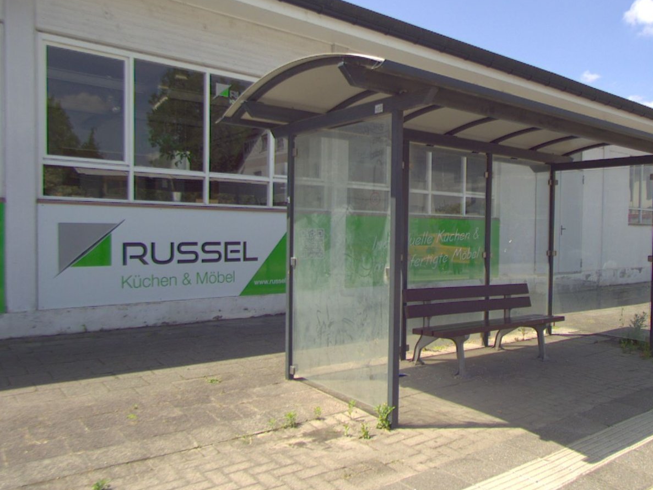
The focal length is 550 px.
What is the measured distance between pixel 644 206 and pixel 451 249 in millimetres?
8694

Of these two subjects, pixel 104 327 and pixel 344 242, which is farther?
pixel 344 242

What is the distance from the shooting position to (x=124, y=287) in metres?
7.38

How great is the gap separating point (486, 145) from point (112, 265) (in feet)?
16.1

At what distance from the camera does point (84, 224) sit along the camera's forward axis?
706cm

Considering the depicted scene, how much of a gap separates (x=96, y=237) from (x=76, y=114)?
27.4 feet

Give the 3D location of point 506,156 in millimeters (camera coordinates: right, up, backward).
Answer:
(2426, 1148, -7148)

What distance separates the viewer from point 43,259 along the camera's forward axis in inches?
270

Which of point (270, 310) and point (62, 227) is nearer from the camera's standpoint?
point (62, 227)

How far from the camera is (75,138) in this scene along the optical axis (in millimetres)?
14248

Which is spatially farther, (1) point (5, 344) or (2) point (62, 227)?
(2) point (62, 227)

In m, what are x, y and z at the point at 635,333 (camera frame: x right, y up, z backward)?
(3.88, -1.08, -6.53)

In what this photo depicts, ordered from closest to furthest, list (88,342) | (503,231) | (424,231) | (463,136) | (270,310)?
1. (463,136)
2. (88,342)
3. (270,310)
4. (424,231)
5. (503,231)

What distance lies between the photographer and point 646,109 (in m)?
13.9

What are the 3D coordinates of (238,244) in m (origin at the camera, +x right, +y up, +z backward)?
(-1.27, 0.01, -8.25)

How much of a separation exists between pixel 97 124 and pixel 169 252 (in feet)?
26.9

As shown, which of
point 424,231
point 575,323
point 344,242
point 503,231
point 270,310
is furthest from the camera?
point 503,231

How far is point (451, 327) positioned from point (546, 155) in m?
2.53

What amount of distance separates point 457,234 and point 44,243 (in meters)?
7.24

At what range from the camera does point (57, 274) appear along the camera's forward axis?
6.96m

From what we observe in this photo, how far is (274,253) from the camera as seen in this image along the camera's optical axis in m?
8.55

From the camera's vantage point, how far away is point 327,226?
9.12 metres

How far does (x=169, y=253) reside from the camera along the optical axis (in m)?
7.69
